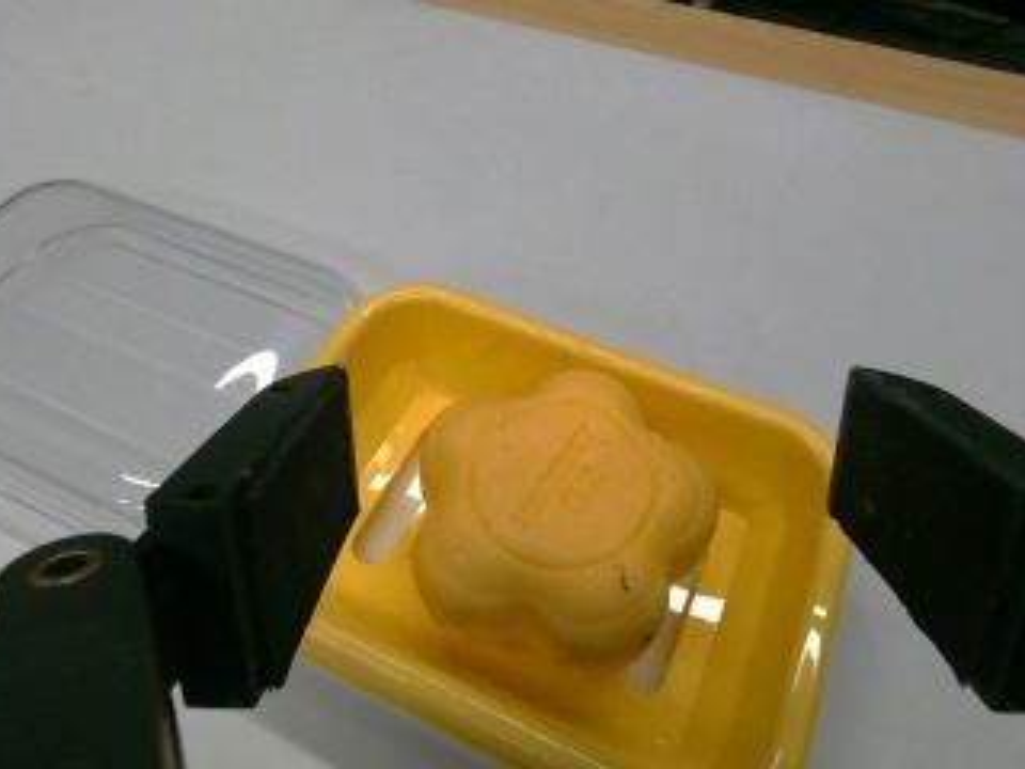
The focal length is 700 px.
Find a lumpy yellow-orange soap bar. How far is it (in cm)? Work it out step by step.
Position in the image: (571, 520)
Endpoints: (426, 507), (711, 525)
Size in pixels = √((711 − 426)² + (525 − 507)²) = 286 px
Real size ≈ 5.8 cm
Distance = focal length × real size / size in pixels = 700 × 5.8 / 286 = 14.2 cm
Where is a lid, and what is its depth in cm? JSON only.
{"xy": [88, 328], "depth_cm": 21.8}
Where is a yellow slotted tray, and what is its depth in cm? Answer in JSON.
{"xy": [434, 347], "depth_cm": 18.9}
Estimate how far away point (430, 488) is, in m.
0.146
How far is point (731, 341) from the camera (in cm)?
22.1
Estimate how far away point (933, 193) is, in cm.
26.4
